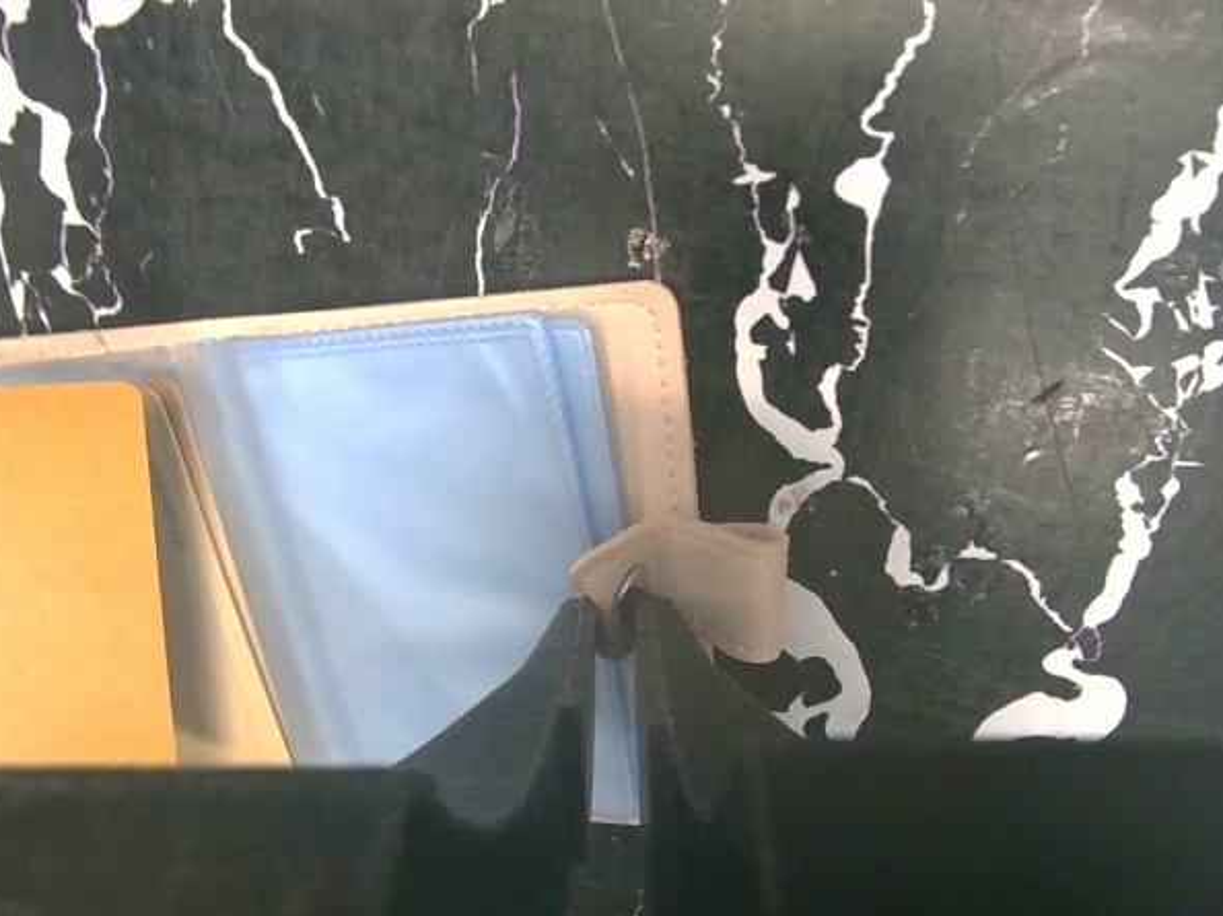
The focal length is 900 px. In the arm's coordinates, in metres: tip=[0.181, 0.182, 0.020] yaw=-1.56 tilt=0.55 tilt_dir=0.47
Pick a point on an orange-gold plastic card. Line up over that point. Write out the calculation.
Orange-gold plastic card: at (3, 556)
Going straight down, the gripper lands at: (597, 585)
Error right in the picture ≈ -0.078 m
Error up in the picture ≈ 0.016 m
Picture right, in the arm's axes = (cos(yaw), sin(yaw)) = (cos(-1.56), sin(-1.56)) = (0.011, -1.000)
Picture up, in the arm's axes = (-sin(yaw), cos(yaw)) = (1.000, 0.011)
Move = error right × picture right + error up × picture up = -0.078 × (0.011, -1.000) + 0.016 × (1.000, 0.011) = (0.015, 0.078) m
Target = tip + move = (0.181, 0.182) + (0.015, 0.078) = (0.196, 0.260) m
Distance to move = √(0.015² + 0.078²) = 0.079 m
Already lined up (within 0.02 m)? 0.079 ≥ 0.02, so no
